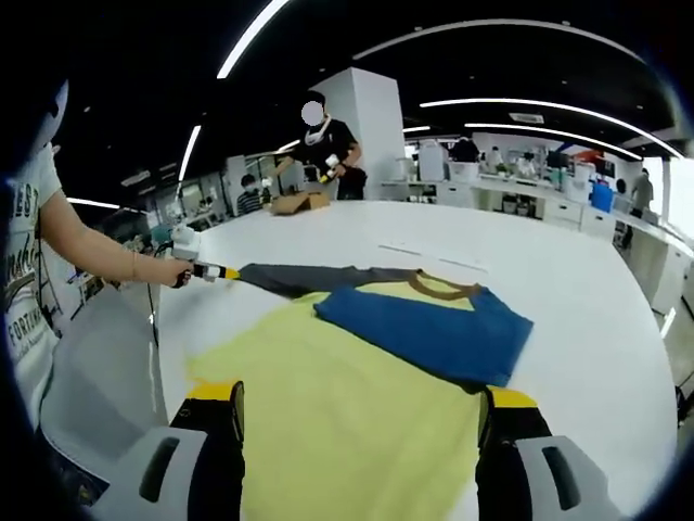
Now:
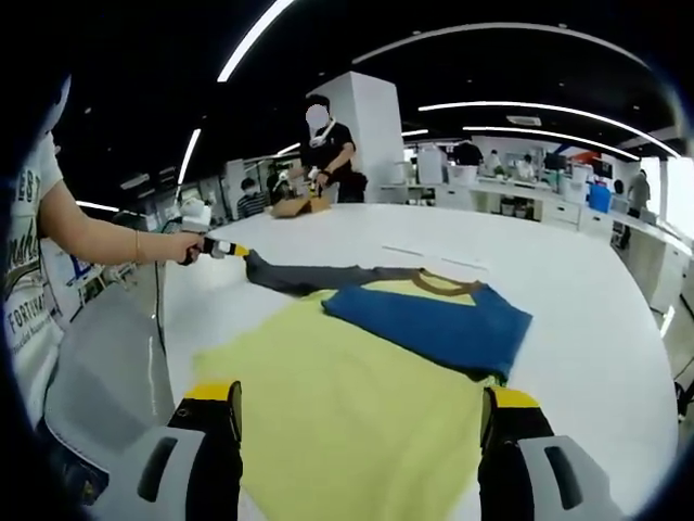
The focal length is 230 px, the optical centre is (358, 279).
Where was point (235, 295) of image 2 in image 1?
[229, 295]
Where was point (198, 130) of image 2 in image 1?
[199, 127]
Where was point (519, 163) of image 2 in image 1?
[520, 160]
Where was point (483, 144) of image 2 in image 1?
[485, 141]
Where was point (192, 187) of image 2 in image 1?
[193, 183]
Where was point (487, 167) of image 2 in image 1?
[488, 164]
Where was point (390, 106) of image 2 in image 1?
[392, 103]
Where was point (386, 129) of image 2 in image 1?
[387, 125]
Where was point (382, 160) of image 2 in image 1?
[382, 156]
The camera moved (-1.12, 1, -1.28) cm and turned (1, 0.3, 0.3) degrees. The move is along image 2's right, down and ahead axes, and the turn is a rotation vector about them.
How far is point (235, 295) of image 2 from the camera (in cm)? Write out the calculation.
Same point in image 1: (229, 295)
Lens distortion: too large to triangulate
Depth by eye: about 45.9 cm
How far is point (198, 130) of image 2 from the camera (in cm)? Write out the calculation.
Same point in image 1: (199, 127)
Lens distortion: too large to triangulate
Depth by eye: about 280.2 cm
